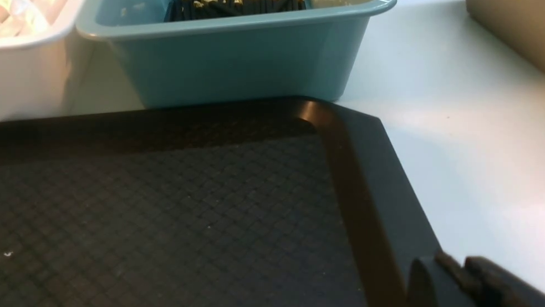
### Would you say the spot at pixel [227, 162] sits under 83 centimetres away from the camera?
Yep

### Based on this photo, what's the distance between the spot at pixel [497, 156] and the spot at pixel [182, 187]?
22.1 centimetres

### Depth estimate for the spot at pixel [39, 47], please.
35.5 centimetres

### Give me the depth of the spot at pixel [249, 184].
34.6 centimetres

